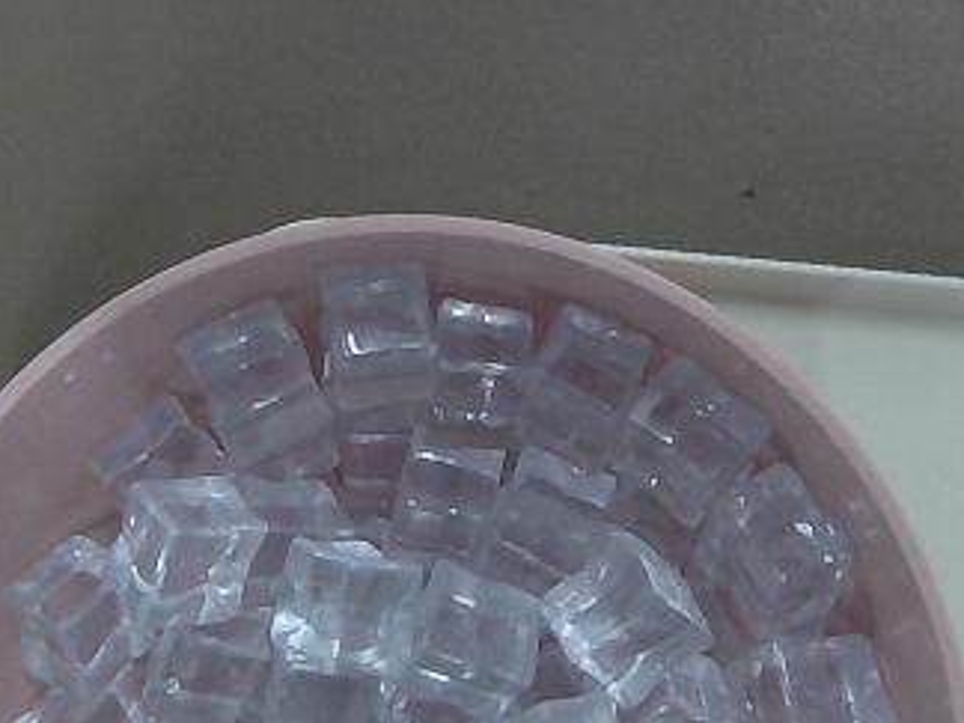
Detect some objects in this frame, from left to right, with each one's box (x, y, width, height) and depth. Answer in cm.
clear plastic cube: [89, 396, 137, 98], 29.1 cm
clear plastic cube: [116, 476, 149, 155], 27.9 cm
clear plastic cube: [176, 301, 160, 175], 28.0 cm
clear plastic cube: [271, 539, 154, 139], 28.1 cm
clear plastic cube: [318, 262, 119, 155], 26.8 cm
clear plastic cube: [390, 443, 116, 119], 28.8 cm
clear plastic cube: [405, 559, 137, 161], 27.9 cm
clear plastic cube: [425, 298, 108, 151], 27.8 cm
clear plastic cube: [518, 303, 137, 167], 27.5 cm
clear plastic cube: [542, 536, 169, 172], 27.3 cm
clear plastic cube: [616, 357, 155, 170], 27.0 cm
clear plastic cube: [687, 464, 170, 182], 27.0 cm

